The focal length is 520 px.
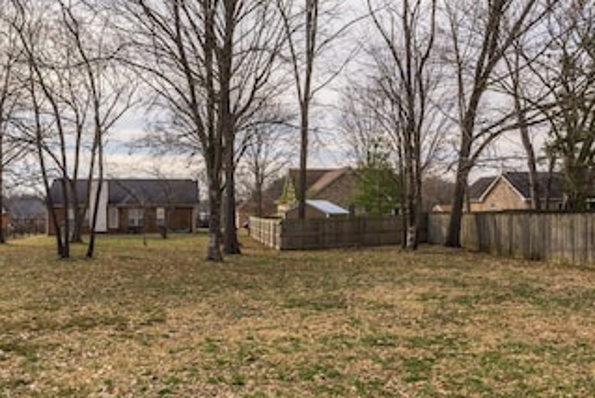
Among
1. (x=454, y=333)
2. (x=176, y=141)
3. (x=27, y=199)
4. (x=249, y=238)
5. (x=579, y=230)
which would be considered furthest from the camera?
(x=27, y=199)

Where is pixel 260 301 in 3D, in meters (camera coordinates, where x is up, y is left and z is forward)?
(-1.89, 0.72, 9.37)

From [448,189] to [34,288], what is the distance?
58310 millimetres

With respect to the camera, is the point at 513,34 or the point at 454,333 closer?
the point at 454,333

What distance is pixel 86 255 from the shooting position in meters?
18.9

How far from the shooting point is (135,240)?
3348 cm

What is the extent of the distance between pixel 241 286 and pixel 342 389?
655 cm

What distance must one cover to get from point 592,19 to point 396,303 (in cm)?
1601

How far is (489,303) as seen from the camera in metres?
9.41

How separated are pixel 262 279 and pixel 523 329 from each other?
6.39 meters

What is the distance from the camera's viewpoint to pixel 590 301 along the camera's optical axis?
32.0 feet

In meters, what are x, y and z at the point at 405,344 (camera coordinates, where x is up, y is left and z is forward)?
(-1.81, -1.30, 6.53)

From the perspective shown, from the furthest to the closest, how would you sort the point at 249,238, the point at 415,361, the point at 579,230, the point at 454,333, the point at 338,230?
the point at 249,238 → the point at 338,230 → the point at 579,230 → the point at 454,333 → the point at 415,361

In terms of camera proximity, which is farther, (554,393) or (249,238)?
(249,238)

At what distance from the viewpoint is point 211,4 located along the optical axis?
15.9 meters

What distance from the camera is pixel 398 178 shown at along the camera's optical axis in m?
33.5

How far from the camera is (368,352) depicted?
20.2 feet

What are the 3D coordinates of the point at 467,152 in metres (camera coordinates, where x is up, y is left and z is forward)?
(1.68, -6.19, 20.43)

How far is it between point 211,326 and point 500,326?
410 centimetres

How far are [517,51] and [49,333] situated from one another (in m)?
18.6

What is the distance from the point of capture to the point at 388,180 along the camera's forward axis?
34.0m

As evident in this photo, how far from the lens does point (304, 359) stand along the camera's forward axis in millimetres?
5776
